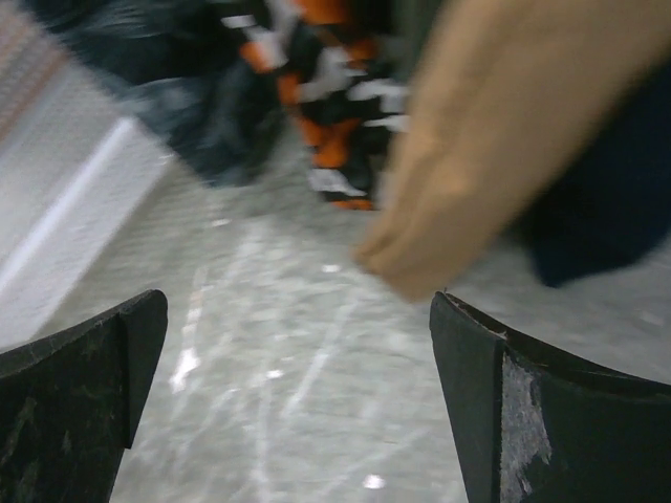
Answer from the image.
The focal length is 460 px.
* **viewer distance to the point at x=157, y=354:** 141 millimetres
* **distance between the point at x=513, y=409 and the camouflage shorts at x=344, y=94:** 255 millimetres
* **3D distance between the point at x=94, y=206 and the point at x=157, y=354:** 267 millimetres
* **the point at x=494, y=413-to-camouflage shorts at x=344, y=94 depth gap:** 205 millimetres
* **depth to the point at x=582, y=81:** 135 millimetres
* **range to the point at x=94, y=206:** 359 millimetres
* **the point at x=517, y=51 depth from viewpoint:** 125 millimetres
* **the point at x=513, y=409 camera depth:** 90 millimetres
